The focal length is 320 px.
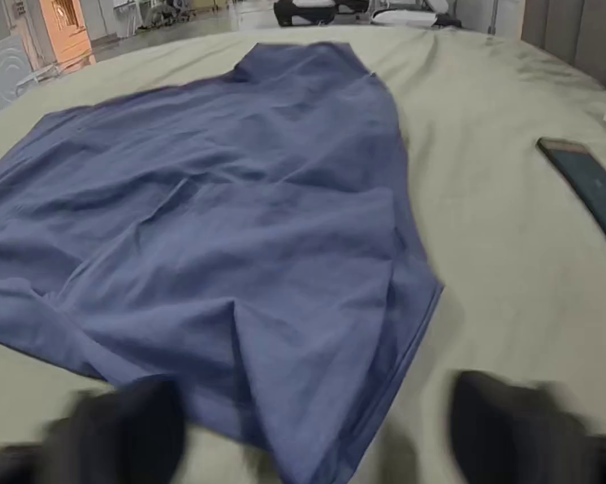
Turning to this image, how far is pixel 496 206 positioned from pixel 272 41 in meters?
0.716

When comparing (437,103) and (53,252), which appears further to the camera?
(437,103)

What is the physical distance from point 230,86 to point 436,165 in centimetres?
32.1

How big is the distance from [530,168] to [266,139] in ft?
0.861

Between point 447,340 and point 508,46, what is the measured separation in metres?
0.981

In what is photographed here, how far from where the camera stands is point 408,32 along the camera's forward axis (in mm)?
769

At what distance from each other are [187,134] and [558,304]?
1.203 ft

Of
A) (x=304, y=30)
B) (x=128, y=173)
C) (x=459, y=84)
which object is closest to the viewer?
(x=128, y=173)

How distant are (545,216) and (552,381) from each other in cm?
14.4

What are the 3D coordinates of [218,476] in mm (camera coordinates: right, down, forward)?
(-39, 107, 118)

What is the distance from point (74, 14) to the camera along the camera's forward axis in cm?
489.8

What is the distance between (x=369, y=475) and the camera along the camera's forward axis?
11.5 cm

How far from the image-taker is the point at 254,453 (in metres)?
0.126

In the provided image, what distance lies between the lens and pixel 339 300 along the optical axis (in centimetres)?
14.7

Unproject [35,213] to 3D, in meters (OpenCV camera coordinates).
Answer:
(-0.262, -0.026, 0.245)

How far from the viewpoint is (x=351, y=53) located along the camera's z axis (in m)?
0.433

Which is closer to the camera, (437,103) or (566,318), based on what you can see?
(566,318)

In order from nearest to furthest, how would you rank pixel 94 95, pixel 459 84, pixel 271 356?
pixel 271 356
pixel 459 84
pixel 94 95

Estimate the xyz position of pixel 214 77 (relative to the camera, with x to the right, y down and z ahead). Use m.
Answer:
(-0.144, -0.264, 0.463)

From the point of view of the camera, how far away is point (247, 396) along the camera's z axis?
0.128m

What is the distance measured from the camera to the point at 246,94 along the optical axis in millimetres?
396

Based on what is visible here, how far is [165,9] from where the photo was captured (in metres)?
5.232
